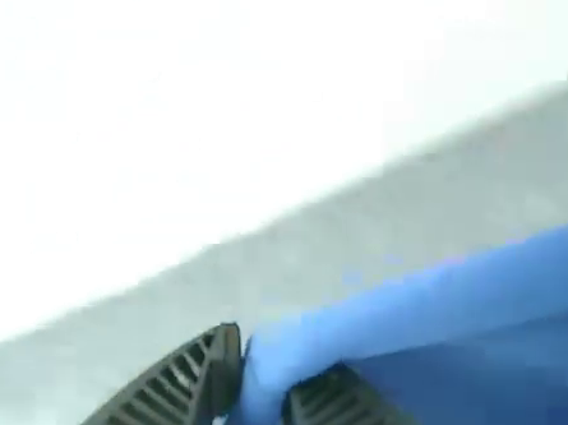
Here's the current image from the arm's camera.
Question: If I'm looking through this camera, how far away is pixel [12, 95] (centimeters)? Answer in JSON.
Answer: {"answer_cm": 43.8}

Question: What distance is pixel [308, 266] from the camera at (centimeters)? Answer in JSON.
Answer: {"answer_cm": 51.1}

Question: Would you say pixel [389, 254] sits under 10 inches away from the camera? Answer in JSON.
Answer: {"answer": false}

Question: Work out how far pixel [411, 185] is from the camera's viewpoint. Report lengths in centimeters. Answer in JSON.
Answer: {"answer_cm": 52.9}

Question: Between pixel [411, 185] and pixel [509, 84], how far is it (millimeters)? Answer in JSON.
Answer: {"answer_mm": 120}

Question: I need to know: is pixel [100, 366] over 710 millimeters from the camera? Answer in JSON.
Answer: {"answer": false}

